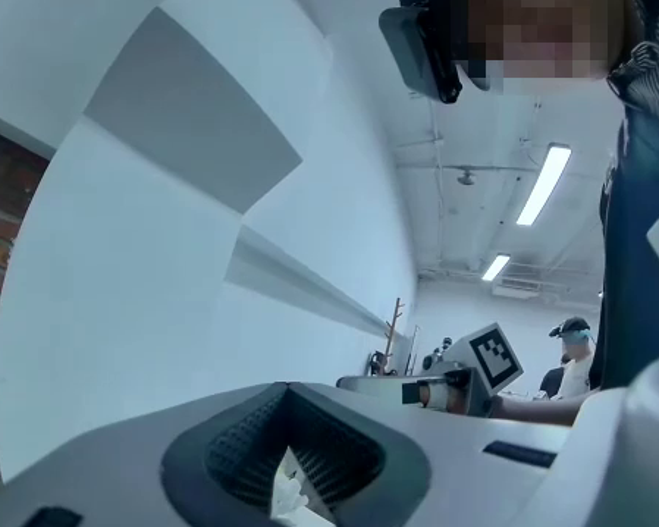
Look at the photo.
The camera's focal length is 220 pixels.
Question: Range to the surface at (398, 87)?
(1) 1.60m
(2) 2.86m
Answer: 1

Question: Which has the larger depth value, the surface at (220, 82) or the surface at (369, 323)?
(1) the surface at (369, 323)
(2) the surface at (220, 82)
Answer: 1

Question: depth from camera for the surface at (363, 241)
(1) 0.18m
(2) 0.37m
(3) 1.50m
(4) 0.74m
Answer: 3

Question: Which one's further back, the surface at (109, 317) or the surface at (317, 288)?
(1) the surface at (109, 317)
(2) the surface at (317, 288)
Answer: 2

